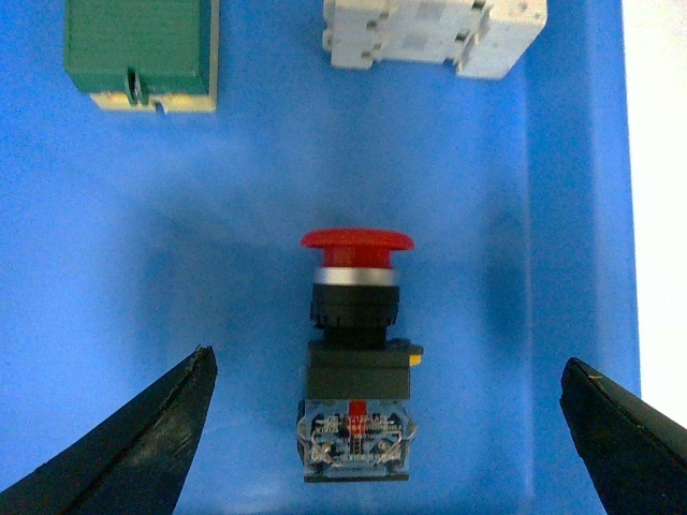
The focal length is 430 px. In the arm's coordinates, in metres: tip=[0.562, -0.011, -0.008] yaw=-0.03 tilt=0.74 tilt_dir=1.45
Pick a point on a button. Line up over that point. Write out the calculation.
Button: at (355, 359)
Going straight down, the gripper lands at: (364, 354)
Gap right in the picture ≈ -0.002 m
Gap up in the picture ≈ -0.002 m
Picture right, in the arm's axes = (cos(yaw), sin(yaw)) = (cos(-0.03), sin(-0.03)) = (1.000, -0.030)
Picture up, in the arm's axes = (-sin(yaw), cos(yaw)) = (0.030, 1.000)
Move = gap right * picture right + gap up * picture up = -0.002 * (1.000, -0.030) + (-0.002) * (0.030, 1.000) = (-0.002, -0.002) m
Target = tip + move = (0.562, -0.011) + (-0.002, -0.002) = (0.560, -0.013) m
Length of the move = sqrt((-0.002)^2 + (-0.002)^2) = 0.003 m
Lined up before the move (within 0.02 m)? 0.003 < 0.02, so yes
